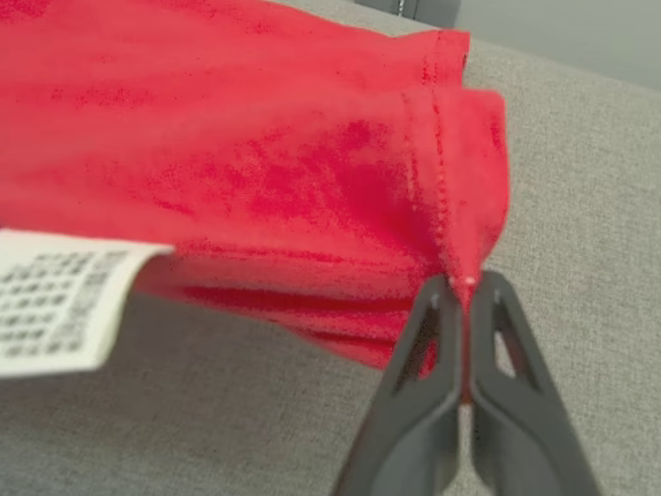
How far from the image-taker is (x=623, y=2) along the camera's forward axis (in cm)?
60.0

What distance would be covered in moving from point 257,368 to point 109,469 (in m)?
0.05

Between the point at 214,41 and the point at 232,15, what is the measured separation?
1.8 centimetres

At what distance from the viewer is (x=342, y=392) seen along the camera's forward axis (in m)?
0.24

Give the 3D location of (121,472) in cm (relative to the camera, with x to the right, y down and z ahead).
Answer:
(-6.3, 6.9, 21.7)

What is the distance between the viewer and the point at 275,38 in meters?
0.28

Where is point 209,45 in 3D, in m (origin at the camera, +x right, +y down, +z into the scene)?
(-0.048, -0.083, 0.281)

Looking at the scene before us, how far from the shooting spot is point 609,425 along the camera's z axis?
0.774ft

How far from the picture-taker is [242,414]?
0.23m

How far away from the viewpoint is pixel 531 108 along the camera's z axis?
35.1cm

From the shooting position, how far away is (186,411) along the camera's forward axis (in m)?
0.23

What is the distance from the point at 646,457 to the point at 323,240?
166mm

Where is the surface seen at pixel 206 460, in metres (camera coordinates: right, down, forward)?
(-0.038, 0.067, 0.221)

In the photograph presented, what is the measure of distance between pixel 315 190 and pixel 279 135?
1.7 centimetres

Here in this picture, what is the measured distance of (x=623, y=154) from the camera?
0.33 metres

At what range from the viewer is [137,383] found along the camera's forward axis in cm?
23.3

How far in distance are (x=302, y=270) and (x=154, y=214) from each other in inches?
1.69
